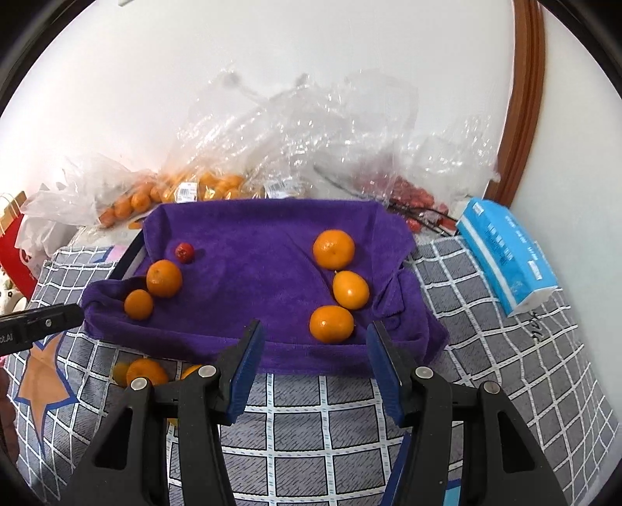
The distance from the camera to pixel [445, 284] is 24.8 centimetres.
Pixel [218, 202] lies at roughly 30.0 centimetres from the camera.
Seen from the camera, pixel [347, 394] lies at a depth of 16.7 centimetres.
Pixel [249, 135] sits 32.4 centimetres from the camera.
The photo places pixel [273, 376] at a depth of 17.7 centimetres.
